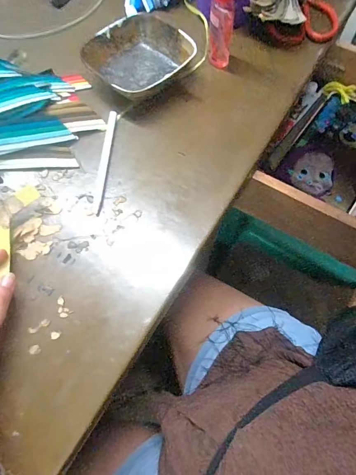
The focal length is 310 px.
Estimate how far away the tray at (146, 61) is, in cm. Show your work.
Edge pixels: (168, 22), (106, 85)
True size ≈ 11.7 cm
Size in the image = √((168 - 106)² + (85 - 22)²) = 88 px
Depth = focal length × true size / size in the image = 310 × 11.7 / 88 = 41.2 cm
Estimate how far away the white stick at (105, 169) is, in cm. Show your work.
Edge pixels: (113, 110), (95, 214)
True size ≈ 12.9 cm
Size in the image = √((113 - 95)² + (214 - 110)²) = 106 px
Depth = focal length × true size / size in the image = 310 × 12.9 / 106 = 37.7 cm
